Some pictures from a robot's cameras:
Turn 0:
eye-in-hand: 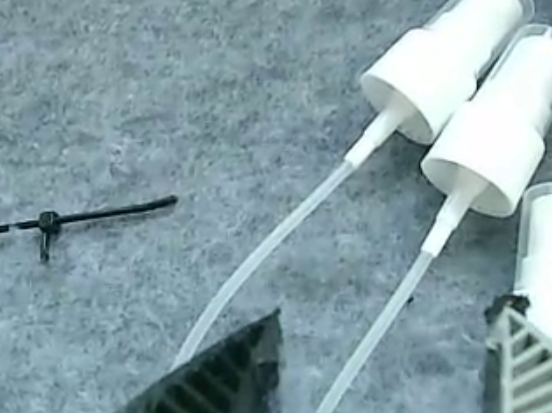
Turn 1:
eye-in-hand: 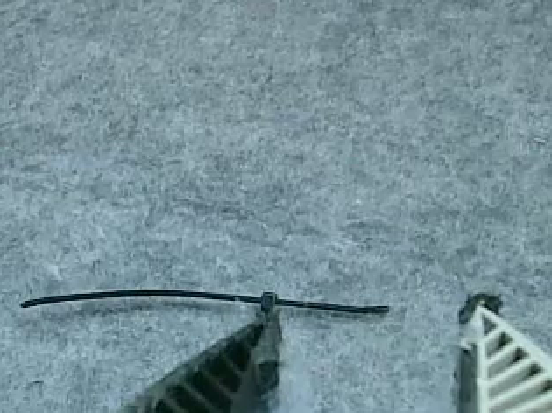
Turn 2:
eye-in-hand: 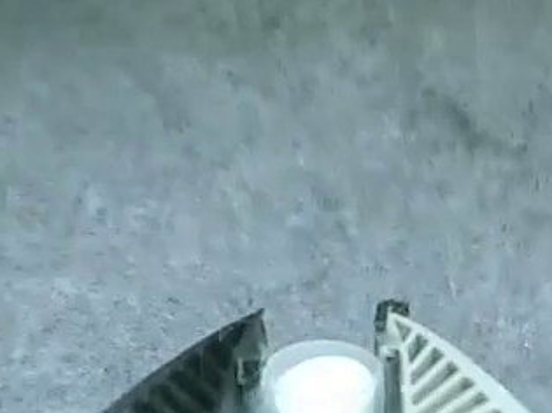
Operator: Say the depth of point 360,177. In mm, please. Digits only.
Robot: 249
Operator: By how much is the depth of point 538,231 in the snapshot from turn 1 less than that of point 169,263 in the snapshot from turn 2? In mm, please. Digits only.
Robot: 41
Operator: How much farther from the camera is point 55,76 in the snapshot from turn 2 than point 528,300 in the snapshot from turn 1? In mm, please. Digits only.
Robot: 59
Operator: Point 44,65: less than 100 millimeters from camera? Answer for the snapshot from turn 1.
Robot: No
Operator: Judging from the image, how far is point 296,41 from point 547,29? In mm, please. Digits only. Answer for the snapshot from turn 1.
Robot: 80
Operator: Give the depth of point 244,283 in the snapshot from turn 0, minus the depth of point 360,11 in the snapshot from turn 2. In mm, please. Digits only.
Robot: -58
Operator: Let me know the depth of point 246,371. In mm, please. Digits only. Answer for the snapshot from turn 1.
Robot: 122
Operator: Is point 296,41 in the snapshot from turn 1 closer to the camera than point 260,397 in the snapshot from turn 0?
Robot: No
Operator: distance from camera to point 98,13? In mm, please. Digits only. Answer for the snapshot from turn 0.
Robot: 229
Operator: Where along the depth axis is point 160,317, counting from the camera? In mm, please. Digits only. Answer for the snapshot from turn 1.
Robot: 236
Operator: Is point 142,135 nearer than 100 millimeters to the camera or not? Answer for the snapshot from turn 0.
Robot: No
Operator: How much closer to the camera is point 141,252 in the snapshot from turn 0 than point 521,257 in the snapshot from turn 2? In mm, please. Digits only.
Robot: 35
